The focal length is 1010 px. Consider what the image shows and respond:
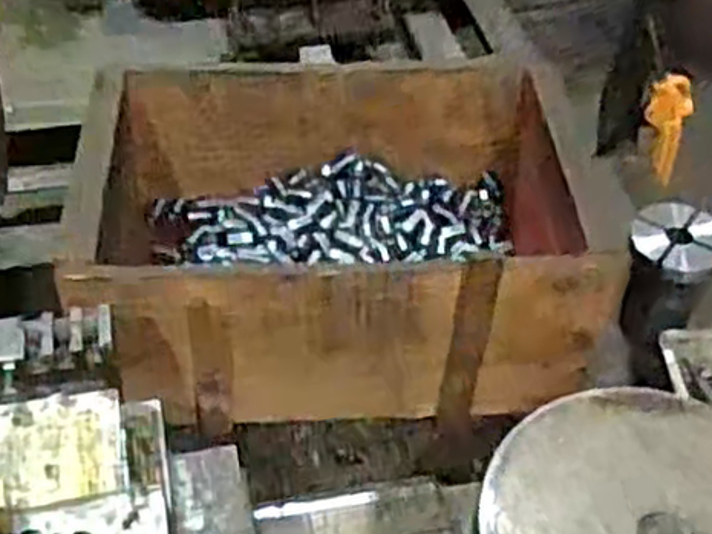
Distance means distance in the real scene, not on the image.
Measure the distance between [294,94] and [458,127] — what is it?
13.5cm

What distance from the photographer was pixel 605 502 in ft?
1.76

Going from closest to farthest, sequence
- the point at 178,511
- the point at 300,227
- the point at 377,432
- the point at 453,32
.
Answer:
the point at 178,511 → the point at 377,432 → the point at 300,227 → the point at 453,32

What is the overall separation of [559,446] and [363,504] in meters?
0.11

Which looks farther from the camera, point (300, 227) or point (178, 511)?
point (300, 227)

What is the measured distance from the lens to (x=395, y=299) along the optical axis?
645 mm

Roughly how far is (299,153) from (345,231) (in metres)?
0.08

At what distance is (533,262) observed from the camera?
2.084 feet

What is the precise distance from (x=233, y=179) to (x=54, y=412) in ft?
1.12

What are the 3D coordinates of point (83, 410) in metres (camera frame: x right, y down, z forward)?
(-0.147, 0.078, 0.542)

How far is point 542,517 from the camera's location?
20.74 inches

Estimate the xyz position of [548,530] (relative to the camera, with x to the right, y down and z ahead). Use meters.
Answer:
(0.099, 0.135, 0.522)

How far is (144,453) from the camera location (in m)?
0.55

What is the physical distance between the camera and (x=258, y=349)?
66.8 centimetres

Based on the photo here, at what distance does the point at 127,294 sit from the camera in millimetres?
629

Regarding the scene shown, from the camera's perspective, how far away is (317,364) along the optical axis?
0.69 m

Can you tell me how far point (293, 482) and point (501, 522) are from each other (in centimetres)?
22.4

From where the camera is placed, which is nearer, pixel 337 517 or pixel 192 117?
pixel 337 517

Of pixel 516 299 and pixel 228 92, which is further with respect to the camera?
pixel 228 92

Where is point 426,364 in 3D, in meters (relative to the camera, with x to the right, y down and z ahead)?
(0.048, 0.067, 0.693)

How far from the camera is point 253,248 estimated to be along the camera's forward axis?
801mm

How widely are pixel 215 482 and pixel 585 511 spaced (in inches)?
7.68

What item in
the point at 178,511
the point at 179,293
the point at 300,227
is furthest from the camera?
the point at 300,227
